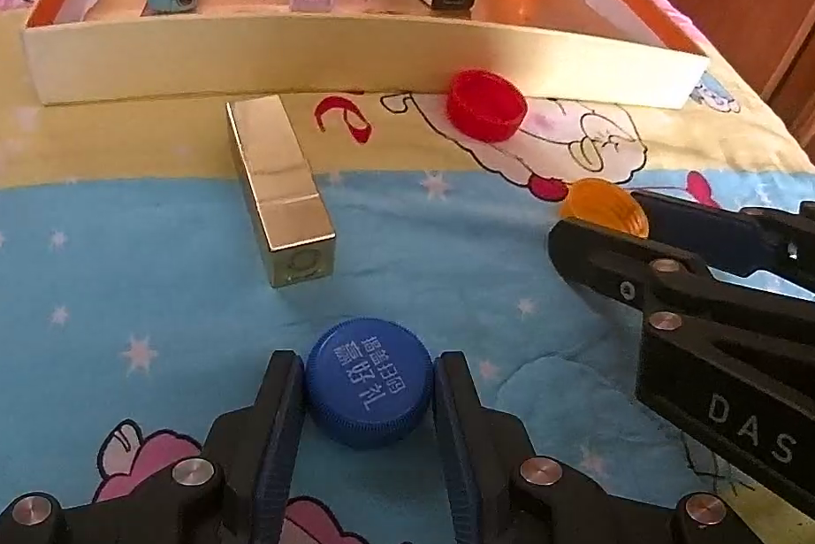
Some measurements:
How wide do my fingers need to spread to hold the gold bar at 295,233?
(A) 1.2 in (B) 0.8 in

(B)

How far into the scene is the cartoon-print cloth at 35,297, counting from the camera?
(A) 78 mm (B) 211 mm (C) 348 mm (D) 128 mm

(D)

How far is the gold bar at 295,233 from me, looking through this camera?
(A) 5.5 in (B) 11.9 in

(A)

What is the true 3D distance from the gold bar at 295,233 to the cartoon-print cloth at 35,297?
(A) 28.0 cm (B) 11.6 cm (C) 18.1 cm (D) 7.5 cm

(D)

